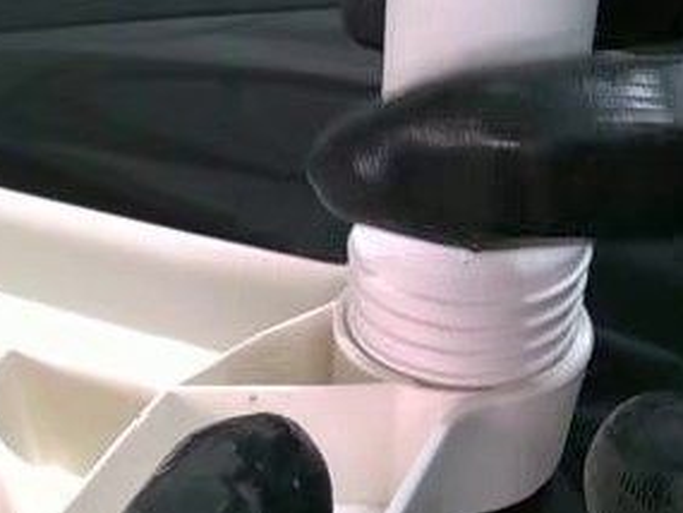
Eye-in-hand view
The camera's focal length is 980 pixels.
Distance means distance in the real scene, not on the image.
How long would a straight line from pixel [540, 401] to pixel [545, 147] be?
Straight line: 9.8 cm.
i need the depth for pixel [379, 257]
I'd say 20.8 cm.
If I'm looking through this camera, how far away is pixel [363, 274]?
Around 21.5 cm.
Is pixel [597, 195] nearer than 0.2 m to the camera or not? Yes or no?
Yes.
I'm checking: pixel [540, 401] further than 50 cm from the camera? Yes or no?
No.
